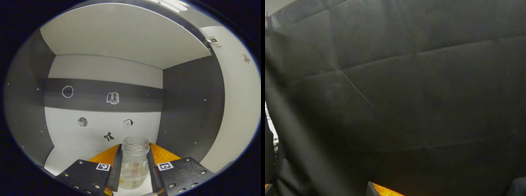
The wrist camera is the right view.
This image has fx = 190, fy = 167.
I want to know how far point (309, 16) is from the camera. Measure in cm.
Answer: 82.1 centimetres.
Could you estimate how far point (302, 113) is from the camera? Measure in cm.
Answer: 83.1 centimetres.
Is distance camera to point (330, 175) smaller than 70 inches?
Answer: Yep.
